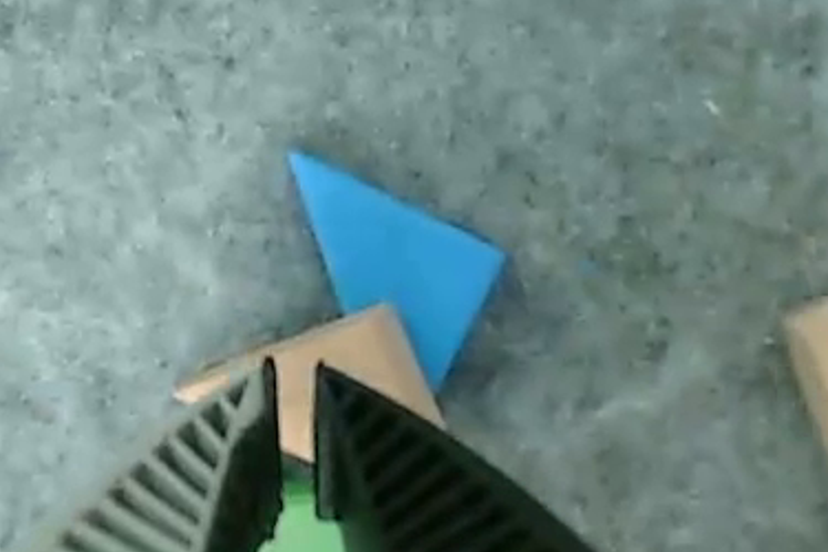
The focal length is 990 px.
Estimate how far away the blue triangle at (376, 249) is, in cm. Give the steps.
Physical span ~ 1.7 cm
Endpoints: (344, 311), (401, 202)
Span in the image = sqrt((401 - 344)**2 + (311 - 202)**2) = 123 px
Distance = focal length * physical span / span in the image = 990 * 1.7 / 123 = 13.7 cm
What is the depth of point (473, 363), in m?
0.141
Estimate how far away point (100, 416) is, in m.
0.140
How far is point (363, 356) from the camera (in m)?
0.126
